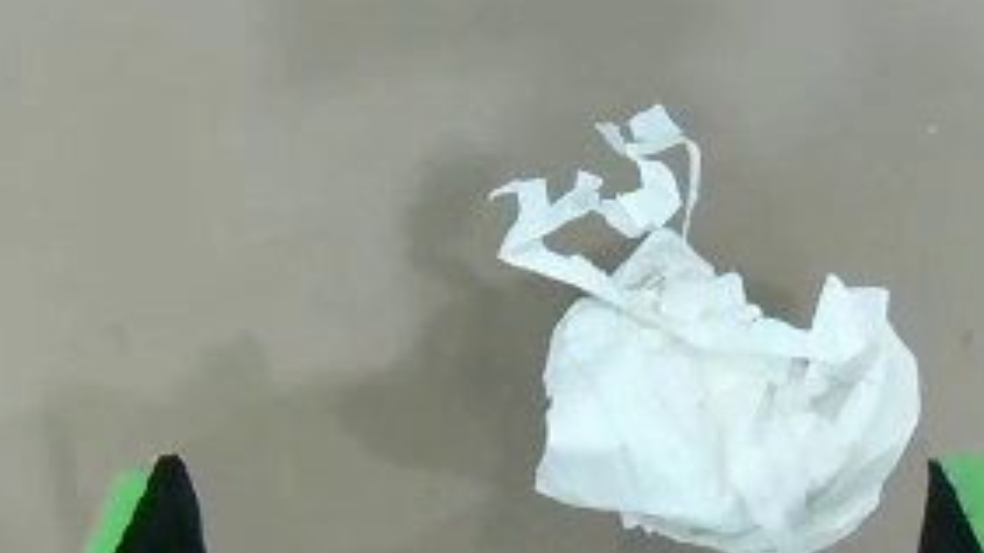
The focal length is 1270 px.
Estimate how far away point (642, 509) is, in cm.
13.8
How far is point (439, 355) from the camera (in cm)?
17.0
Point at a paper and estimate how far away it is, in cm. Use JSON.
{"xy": [733, 428], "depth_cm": 14.2}
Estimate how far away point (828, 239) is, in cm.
16.9
